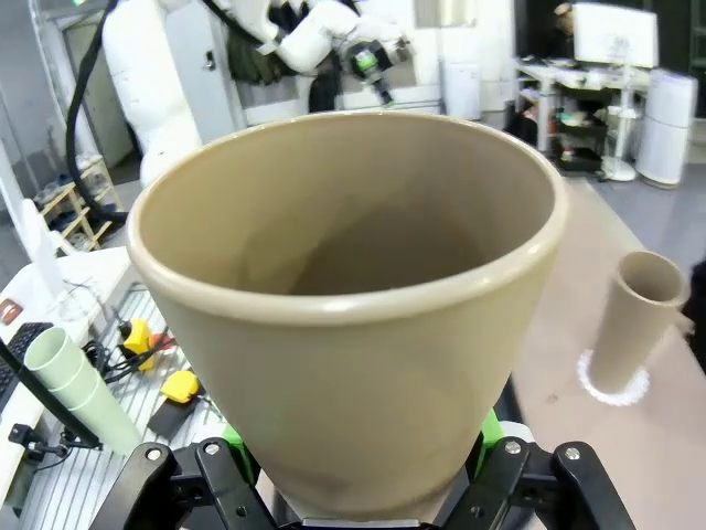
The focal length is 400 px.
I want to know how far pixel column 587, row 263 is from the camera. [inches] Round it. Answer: 23 in.
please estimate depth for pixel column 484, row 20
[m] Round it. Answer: 3.12 m.
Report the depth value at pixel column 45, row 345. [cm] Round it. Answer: 47 cm.
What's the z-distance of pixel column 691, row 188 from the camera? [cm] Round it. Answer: 222 cm.
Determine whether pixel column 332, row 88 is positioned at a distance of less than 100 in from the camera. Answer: No.
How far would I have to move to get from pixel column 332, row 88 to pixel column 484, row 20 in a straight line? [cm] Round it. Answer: 163 cm.
